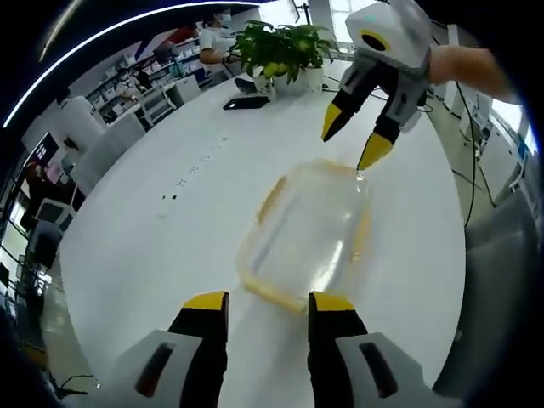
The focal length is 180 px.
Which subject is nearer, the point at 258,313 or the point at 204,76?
the point at 258,313

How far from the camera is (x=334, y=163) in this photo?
0.32 meters

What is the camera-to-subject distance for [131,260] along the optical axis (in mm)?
272

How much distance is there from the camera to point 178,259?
0.852 ft

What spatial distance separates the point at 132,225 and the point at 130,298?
0.571ft

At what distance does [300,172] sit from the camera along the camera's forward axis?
32.5cm

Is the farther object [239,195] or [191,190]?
[191,190]

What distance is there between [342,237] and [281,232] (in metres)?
0.09

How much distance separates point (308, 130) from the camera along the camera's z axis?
0.41m

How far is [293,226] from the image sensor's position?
26.3cm

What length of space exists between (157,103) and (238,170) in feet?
9.64

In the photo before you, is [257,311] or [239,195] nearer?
[257,311]

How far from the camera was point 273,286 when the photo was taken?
21.7cm

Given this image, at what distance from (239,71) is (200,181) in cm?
115.0

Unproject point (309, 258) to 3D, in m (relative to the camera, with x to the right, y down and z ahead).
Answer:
(0.055, 0.064, 0.230)

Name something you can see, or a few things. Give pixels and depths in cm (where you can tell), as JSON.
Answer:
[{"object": "potted plant", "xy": [280, 47]}, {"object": "white table", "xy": [161, 255], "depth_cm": 26.9}, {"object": "dark phone", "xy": [246, 102], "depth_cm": 57.2}, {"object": "clear plastic container", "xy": [308, 232]}]

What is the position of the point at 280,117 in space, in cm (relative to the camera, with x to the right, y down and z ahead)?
(3.2, -26.8, 47.0)

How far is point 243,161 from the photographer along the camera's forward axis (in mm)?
370
